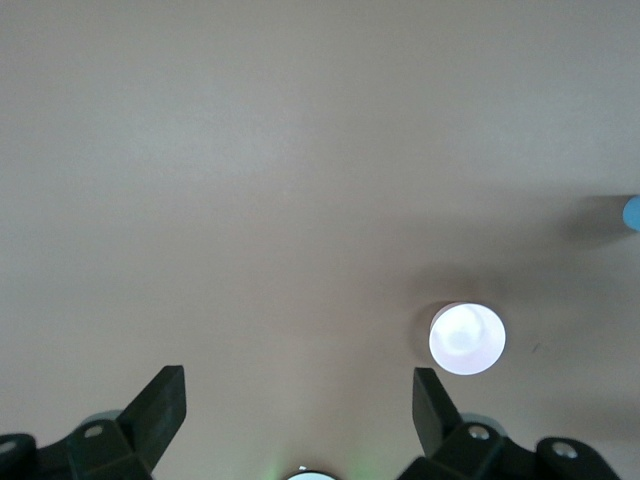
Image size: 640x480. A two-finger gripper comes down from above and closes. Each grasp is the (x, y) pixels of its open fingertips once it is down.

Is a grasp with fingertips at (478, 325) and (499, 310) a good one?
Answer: Yes

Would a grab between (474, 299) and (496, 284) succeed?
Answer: No

